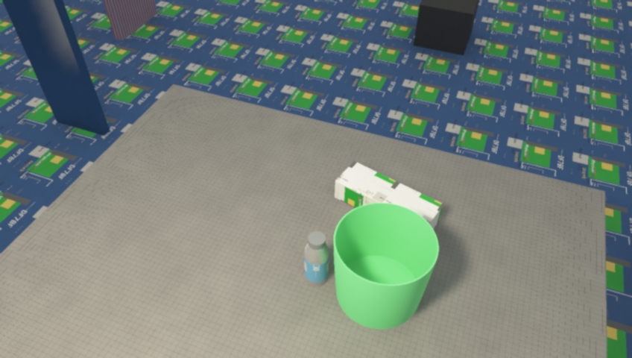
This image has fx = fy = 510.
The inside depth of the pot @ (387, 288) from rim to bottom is 137 millimetres.
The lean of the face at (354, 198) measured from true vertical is 0 deg.
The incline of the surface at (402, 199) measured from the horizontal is 0 deg.
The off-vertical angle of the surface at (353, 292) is 3 deg.
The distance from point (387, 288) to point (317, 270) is 164 millimetres.
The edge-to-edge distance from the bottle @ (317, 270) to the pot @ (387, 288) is 12 millimetres.
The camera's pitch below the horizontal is 45 deg.
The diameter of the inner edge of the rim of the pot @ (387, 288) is 163 millimetres.
